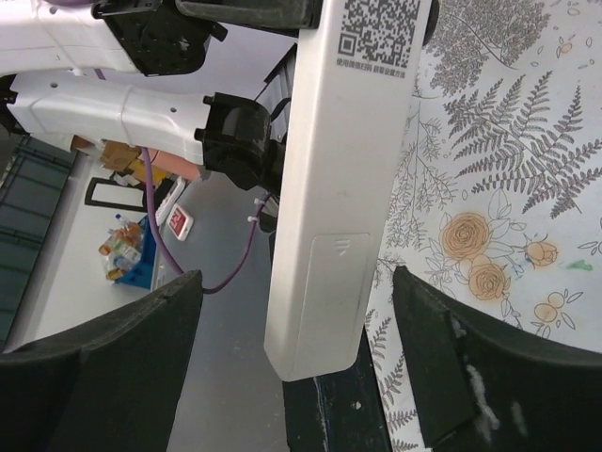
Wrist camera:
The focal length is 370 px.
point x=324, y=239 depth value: 12.6 centimeters
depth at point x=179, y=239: 77.8 centimeters
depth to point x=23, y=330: 216.2 centimeters
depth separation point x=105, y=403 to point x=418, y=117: 29.7 centimeters
